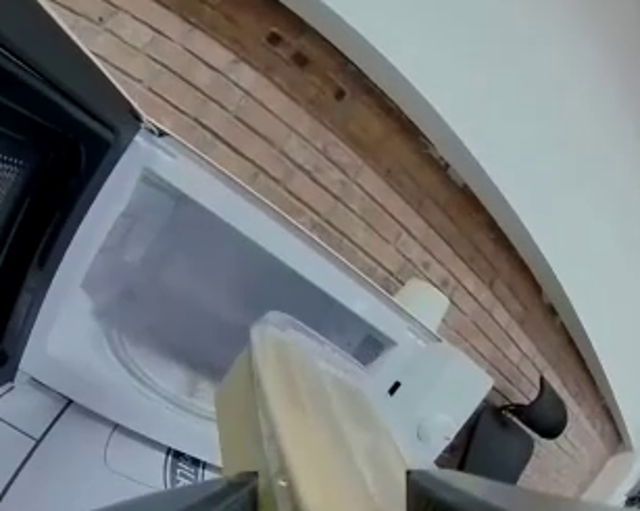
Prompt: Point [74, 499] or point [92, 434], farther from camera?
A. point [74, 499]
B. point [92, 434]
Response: B

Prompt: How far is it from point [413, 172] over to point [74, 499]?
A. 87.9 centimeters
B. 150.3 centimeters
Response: A

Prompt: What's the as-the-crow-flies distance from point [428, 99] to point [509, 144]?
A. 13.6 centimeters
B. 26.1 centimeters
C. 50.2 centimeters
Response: B

